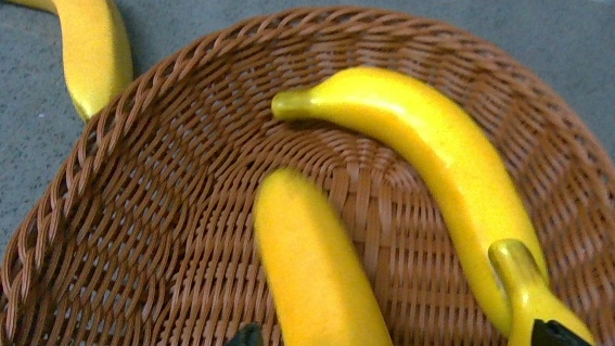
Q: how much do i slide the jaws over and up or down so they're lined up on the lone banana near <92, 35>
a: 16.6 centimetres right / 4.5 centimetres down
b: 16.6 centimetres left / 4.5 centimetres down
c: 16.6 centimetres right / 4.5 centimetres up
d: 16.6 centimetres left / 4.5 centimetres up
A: d
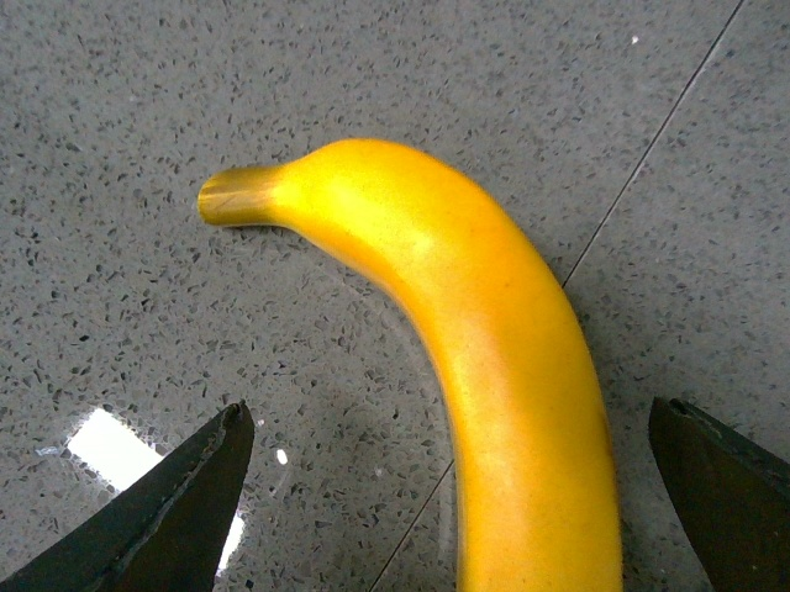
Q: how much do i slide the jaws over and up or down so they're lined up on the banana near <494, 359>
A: 1.2 centimetres right / 0.8 centimetres up
